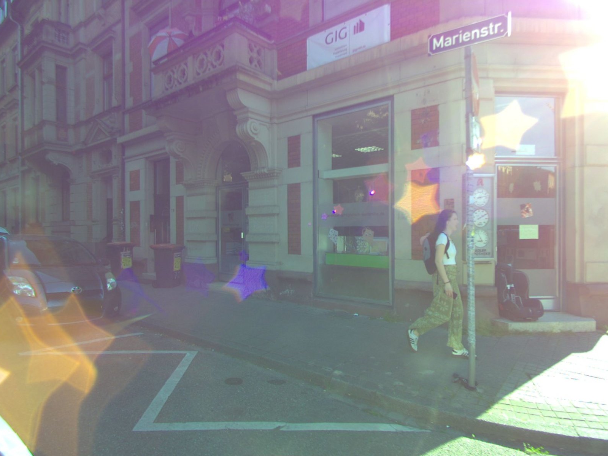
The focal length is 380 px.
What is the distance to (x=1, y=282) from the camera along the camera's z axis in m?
5.25

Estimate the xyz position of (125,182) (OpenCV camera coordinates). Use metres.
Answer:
(-5.56, -1.36, 11.56)

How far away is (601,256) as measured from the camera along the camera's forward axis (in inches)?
222

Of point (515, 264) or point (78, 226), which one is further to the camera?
point (78, 226)

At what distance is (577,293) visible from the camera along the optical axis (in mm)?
5756

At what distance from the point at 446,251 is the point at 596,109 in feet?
11.5

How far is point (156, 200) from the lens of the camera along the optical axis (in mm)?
10939

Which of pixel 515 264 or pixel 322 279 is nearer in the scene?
pixel 515 264

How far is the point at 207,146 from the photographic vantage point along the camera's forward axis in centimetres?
890

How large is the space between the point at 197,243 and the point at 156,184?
10.2ft

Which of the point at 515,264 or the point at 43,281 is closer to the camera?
the point at 43,281

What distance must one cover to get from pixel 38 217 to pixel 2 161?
24.1 ft

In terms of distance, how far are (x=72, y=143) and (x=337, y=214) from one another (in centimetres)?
1209

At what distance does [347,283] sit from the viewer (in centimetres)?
675

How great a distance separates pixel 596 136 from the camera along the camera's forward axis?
18.5 feet

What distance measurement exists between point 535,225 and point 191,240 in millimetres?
7146

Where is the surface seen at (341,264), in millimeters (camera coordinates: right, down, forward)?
(662, 641, 6835)

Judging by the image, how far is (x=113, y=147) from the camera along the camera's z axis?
40.0 ft

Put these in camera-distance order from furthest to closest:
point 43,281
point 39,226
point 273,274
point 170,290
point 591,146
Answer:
point 39,226 > point 170,290 > point 273,274 > point 591,146 > point 43,281

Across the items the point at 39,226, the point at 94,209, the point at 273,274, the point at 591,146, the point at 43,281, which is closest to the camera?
the point at 43,281

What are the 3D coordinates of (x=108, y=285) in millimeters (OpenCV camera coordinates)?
(-3222, 924, 6116)

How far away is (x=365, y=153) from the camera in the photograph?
32.6ft

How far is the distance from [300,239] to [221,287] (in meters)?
2.82
